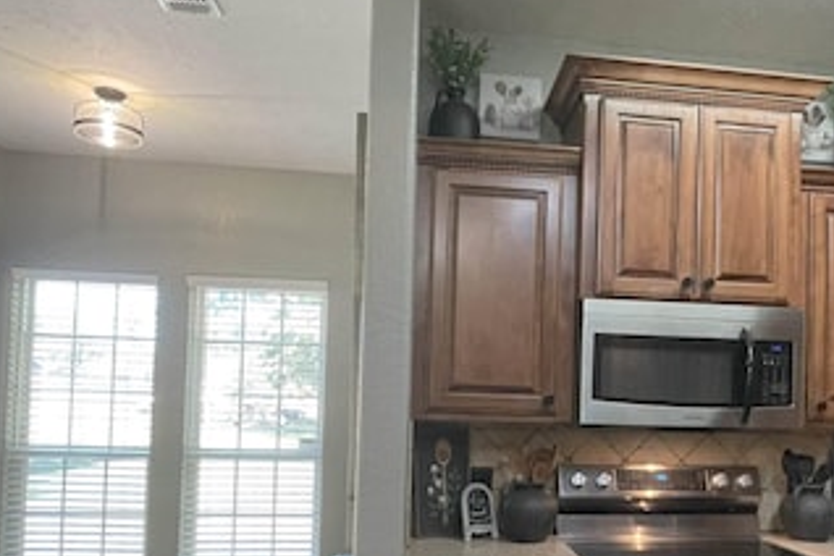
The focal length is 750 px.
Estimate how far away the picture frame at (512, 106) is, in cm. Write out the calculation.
Opposite edges: (512, 75), (512, 139)
Physical size ~ 22.7 cm
Size in the image = 139 - 75 = 64 px
Distance from the camera = focal length * physical size / size in the image = 750 * 22.7 / 64 = 266.0 cm
